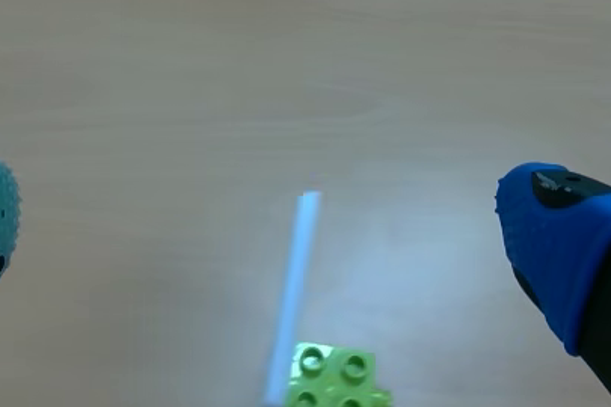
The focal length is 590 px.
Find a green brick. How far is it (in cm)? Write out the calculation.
Pixel: (334, 394)
Endpoints: (288, 389), (390, 404)
Size in pixels = √((390 - 288)² + (404 - 389)²) = 103 px
True size ≈ 4.1 cm
Distance = focal length × true size / size in pixels = 590 × 4.1 / 103 = 23.5 cm
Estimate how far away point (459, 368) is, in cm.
25.3
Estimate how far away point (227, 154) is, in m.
0.313
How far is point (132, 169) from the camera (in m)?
0.304
